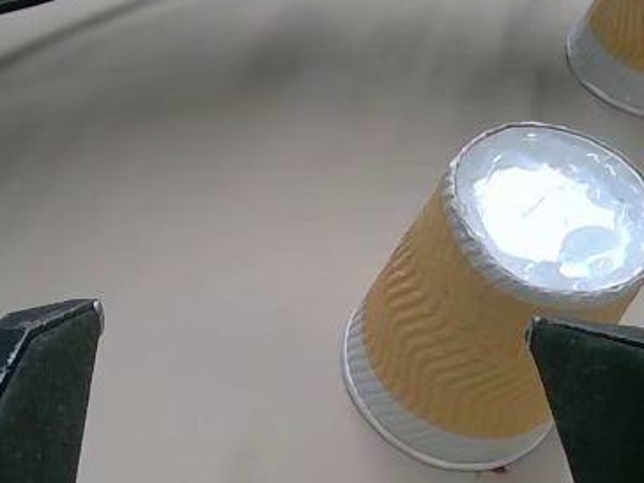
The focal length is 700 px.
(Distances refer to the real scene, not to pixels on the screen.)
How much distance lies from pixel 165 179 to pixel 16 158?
0.058m

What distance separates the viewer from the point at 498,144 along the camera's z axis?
0.183m

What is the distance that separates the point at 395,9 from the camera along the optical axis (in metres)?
0.361

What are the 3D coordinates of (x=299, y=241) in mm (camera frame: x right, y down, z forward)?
(-8, 0, 261)

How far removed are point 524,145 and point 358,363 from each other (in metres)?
0.083

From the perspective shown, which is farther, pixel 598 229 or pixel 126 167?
pixel 126 167

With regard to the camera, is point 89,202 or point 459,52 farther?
point 459,52

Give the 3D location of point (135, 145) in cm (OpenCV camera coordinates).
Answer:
(-7.5, -3.8, 27.8)

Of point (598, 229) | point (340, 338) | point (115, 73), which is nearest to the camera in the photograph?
point (598, 229)

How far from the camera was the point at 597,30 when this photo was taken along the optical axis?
1.101 feet

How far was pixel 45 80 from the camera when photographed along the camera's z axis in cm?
29.3

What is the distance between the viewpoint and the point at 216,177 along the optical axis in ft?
0.900

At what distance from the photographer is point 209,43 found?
0.323 metres

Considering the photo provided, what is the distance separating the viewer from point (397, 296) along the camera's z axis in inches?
7.69

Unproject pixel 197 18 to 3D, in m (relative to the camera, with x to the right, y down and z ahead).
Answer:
(-0.059, -0.105, 0.332)

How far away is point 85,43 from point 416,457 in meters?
0.227

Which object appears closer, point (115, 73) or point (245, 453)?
point (245, 453)

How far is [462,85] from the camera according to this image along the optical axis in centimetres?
33.1

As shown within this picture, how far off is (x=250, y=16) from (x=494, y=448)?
9.09 inches

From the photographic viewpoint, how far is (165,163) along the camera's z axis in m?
0.275

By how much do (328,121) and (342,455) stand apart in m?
0.149

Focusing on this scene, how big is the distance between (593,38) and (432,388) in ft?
0.720

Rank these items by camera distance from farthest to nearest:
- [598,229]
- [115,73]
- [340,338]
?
[115,73] → [340,338] → [598,229]
